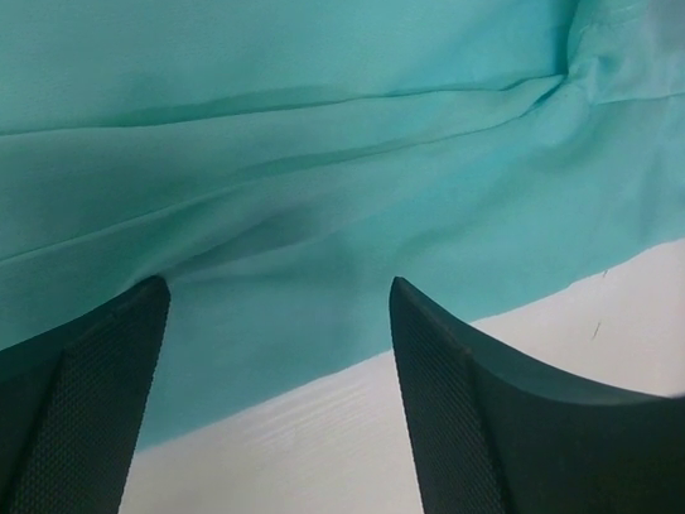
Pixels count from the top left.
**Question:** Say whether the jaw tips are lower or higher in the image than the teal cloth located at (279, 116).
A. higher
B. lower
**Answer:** B

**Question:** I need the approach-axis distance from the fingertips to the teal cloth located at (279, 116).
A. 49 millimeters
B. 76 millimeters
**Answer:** A

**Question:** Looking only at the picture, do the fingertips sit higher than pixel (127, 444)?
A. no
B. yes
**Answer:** B

